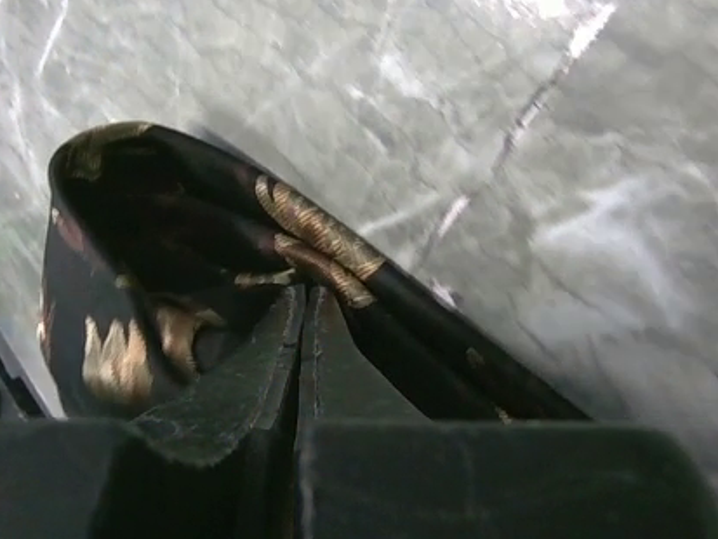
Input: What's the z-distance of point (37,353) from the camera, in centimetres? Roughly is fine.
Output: Roughly 32 centimetres
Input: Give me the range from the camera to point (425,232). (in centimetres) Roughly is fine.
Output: Roughly 13 centimetres
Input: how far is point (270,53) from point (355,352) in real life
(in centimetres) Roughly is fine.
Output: Roughly 7 centimetres
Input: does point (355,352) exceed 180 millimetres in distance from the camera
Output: Nope
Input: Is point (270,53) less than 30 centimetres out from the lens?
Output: Yep
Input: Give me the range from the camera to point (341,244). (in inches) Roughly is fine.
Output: Roughly 6 inches
